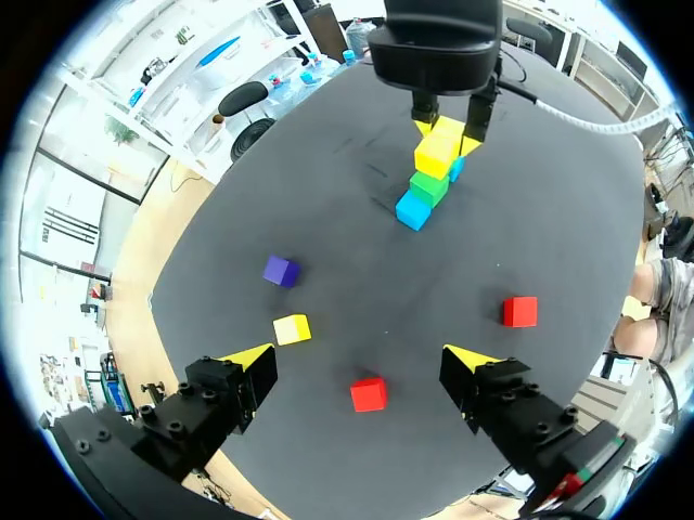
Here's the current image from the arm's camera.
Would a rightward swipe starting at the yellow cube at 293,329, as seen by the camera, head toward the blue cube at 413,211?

Yes

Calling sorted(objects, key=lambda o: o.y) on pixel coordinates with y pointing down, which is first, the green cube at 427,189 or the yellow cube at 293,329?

The green cube

